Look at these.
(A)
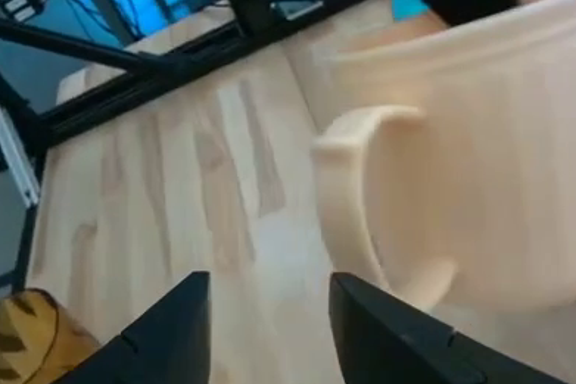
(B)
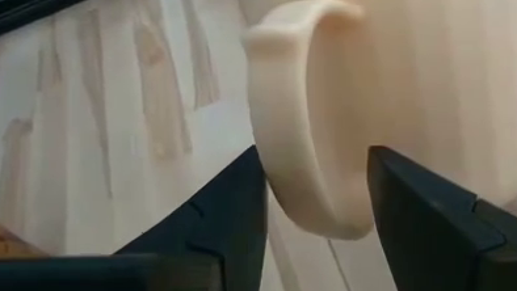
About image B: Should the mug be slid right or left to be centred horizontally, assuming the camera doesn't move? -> Left
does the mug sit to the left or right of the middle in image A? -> Right
